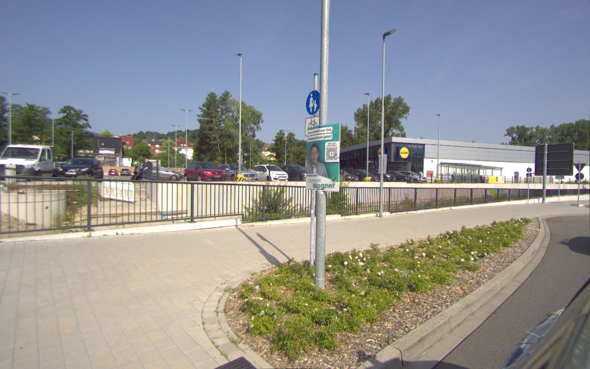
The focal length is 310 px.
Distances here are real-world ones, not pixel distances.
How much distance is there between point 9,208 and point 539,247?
18.1 meters

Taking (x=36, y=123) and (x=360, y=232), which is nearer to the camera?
(x=360, y=232)

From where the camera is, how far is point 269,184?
33.8 feet

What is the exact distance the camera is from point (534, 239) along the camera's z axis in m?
8.54

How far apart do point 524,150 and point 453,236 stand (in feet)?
208

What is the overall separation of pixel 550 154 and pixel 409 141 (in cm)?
2121

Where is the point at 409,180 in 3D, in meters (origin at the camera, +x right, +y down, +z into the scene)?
(13.51, -0.09, 34.77)

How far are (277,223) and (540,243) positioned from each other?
7.39 meters

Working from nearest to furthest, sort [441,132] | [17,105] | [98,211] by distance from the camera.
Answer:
[98,211] < [441,132] < [17,105]

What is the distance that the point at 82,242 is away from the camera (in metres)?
6.49

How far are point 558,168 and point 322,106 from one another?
35002mm

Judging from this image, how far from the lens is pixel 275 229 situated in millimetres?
9175

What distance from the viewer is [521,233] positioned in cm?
916

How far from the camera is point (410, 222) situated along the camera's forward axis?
39.7ft

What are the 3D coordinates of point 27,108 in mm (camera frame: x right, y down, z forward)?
(-68049, -17965, 78718)

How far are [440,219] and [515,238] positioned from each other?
5.03 m

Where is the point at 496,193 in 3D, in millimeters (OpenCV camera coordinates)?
(15767, 936, 23384)

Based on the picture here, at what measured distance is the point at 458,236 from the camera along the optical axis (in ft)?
27.1

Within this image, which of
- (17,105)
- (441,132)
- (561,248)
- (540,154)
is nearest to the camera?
(561,248)

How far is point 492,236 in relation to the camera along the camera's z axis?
866cm

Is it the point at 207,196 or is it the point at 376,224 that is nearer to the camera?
the point at 376,224

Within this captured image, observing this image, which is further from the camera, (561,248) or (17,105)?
(17,105)

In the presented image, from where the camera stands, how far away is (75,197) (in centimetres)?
1516
